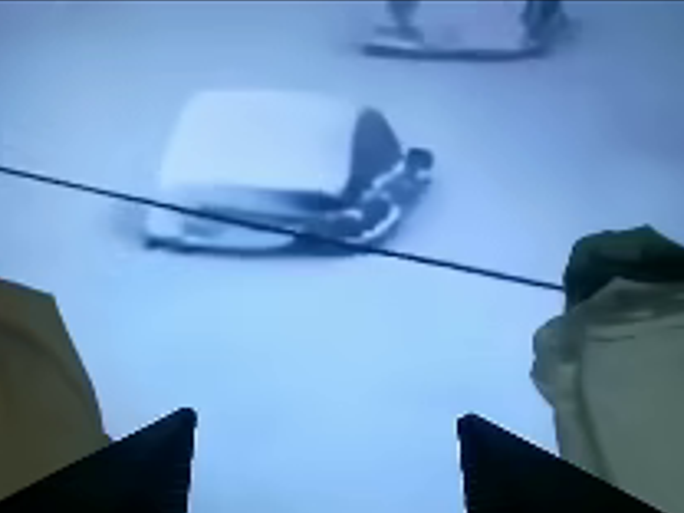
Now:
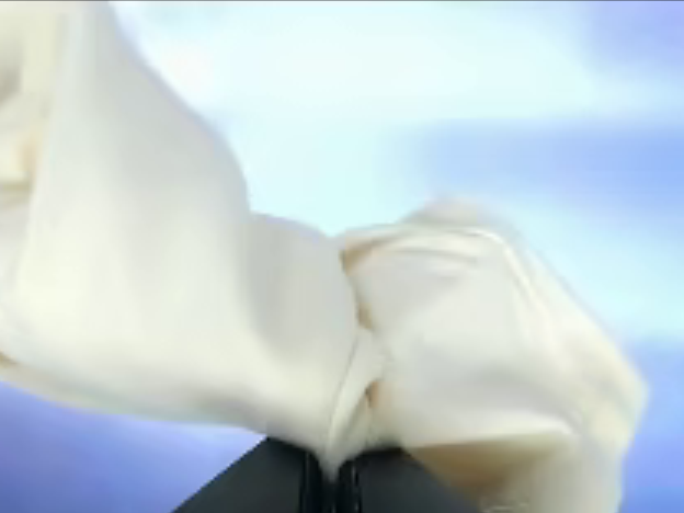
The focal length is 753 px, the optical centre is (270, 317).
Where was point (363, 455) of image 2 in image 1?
on the gripper
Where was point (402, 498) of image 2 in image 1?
on the gripper
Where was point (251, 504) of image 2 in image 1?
on the gripper
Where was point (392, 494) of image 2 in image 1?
on the gripper
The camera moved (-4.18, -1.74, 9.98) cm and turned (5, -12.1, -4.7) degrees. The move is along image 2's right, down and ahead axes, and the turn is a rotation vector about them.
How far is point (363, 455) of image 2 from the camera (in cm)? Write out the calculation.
In image 1: it moves with the camera, so can't triangulate
Estimated depth ≈ 13.9 cm
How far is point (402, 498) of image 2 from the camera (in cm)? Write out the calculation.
In image 1: it moves with the camera, so can't triangulate
Estimated depth ≈ 11.7 cm
